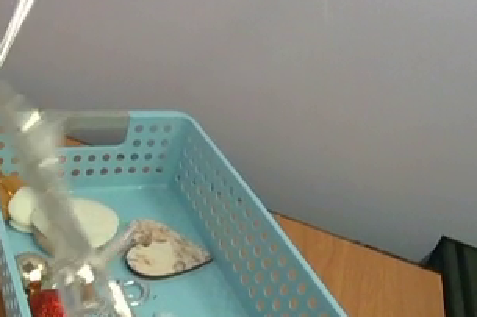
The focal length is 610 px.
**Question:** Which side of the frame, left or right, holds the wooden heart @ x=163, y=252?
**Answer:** left

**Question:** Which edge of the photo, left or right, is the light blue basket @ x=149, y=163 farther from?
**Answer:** right

